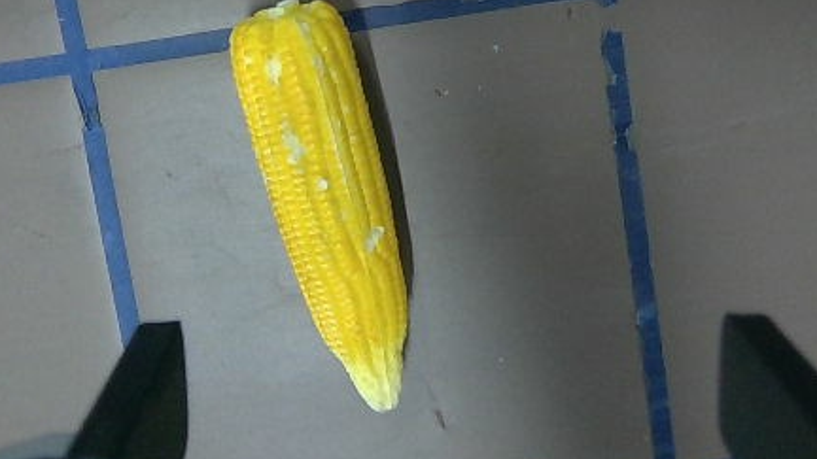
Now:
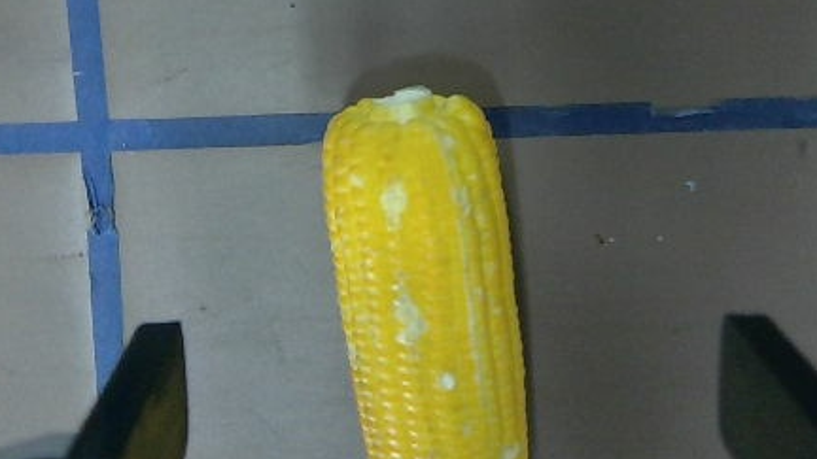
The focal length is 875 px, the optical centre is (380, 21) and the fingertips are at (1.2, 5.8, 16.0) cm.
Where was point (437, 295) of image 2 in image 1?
[309, 128]
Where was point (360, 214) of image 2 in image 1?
[253, 82]
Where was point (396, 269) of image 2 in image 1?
[281, 114]
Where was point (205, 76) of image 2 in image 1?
[150, 11]
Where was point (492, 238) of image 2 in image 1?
[346, 89]
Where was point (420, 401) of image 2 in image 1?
[308, 200]
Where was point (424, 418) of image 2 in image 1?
[313, 211]
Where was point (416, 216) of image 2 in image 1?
[289, 78]
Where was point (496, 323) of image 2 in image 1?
[355, 145]
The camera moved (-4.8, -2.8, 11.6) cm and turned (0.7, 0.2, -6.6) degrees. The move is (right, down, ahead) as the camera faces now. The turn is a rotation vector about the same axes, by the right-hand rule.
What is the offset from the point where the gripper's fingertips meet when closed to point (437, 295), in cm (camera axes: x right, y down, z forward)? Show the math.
Match in image 1: (309, 128)
Lens distortion: small
Corrected for the turn = (309, 128) rotated by (-0.7, -0.2, 6.6) degrees = (293, 130)
Shift in y = 130 − 295 = -165 px
Pixels from centre = 130 − 21 = 109 px
Depth = (focal length × move down − pixels from centre × move ahead) / shift = (875 × (-2.8) − 109 × 11.6) / (-165) = (-2450 − 1264.4) / (-165) = -3714.4 / (-165) = 22.5 cm
Right of the camera = (x − centre x) × depth / focal length = (437 − 380) × 22.5 / 875 = 1.5 cm
Down from the camera = (y − centre y) × depth / focal length = (295 − 21) × 22.5 / 875 = 7.0 cm
From the fingertips = (right, down, depth) − fingertips = (1.5, 7.0, 22.5) − (1.2, 5.8, 16.0) = (0.3, 1.2, 6.5) cm
Is that point where the fingertips would close? no
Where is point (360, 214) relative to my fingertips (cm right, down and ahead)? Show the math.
Match in image 1: (253, 82)
Lens distortion: small
Corrected for the turn = (253, 82) rotated by (-0.7, -0.2, 6.6) degrees = (243, 78)
Shift in y = 78 − 214 = -136 px
Pixels from centre = 78 − 21 = 57 px
Depth = (focal length × move down − pixels from centre × move ahead) / shift = (875 × (-2.8) − 57 × 11.6) / (-136) = (-2450 − 661.2) / (-136) = -3111.2 / (-136) = 22.9 cm
Right of the camera = (x − centre x) × depth / focal length = (360 − 380) × 22.9 / 875 = -0.5 cm
Down from the camera = (y − centre y) × depth / focal length = (214 − 21) × 22.9 / 875 = 5.1 cm
From the fingertips = (right, down, depth) − fingertips = (-0.5, 5.1, 22.9) − (1.2, 5.8, 16.0) = (-1.7, -0.7, 6.9) cm
Is that point where the fingertips would close? no
